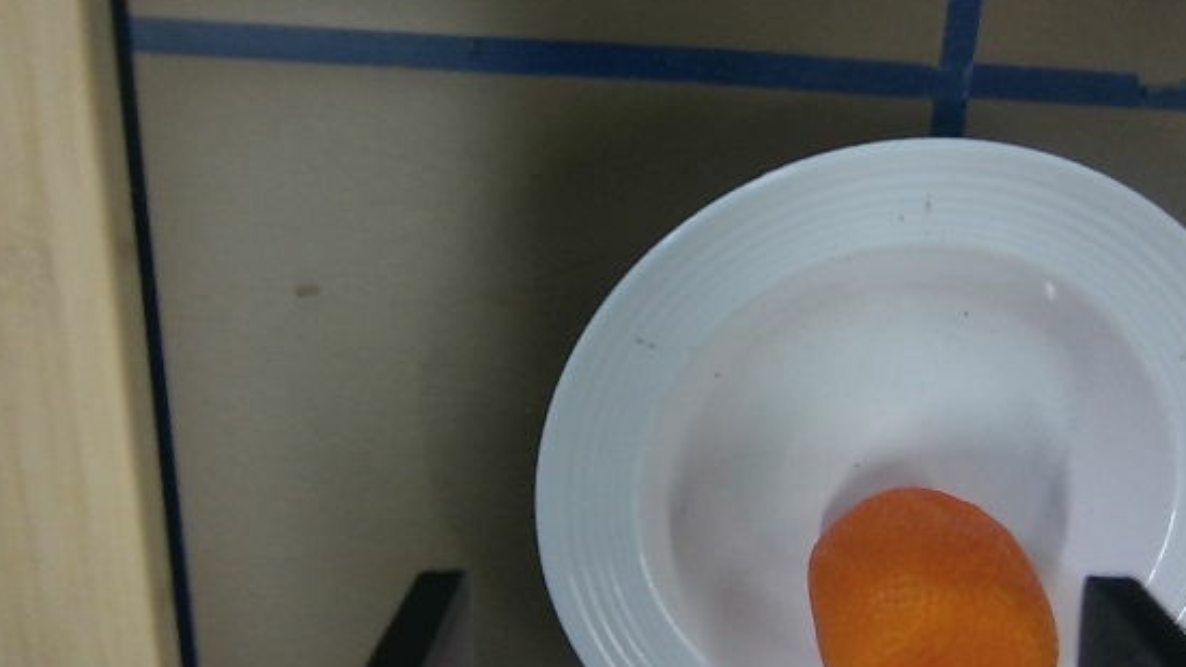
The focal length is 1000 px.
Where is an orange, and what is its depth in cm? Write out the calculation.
Pixel: (937, 644)
Edges: (821, 649), (1043, 594)
Span in the image = √((1043 − 821)² + (649 − 594)²) = 229 px
True span ≈ 6.3 cm
Depth = focal length × true span ÷ span in the image = 1000 × 6.3 ÷ 229 = 27.5 cm
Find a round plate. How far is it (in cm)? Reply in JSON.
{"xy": [967, 319], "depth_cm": 30.2}
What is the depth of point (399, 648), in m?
0.127
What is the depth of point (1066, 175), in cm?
26.8
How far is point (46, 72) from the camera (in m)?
0.277
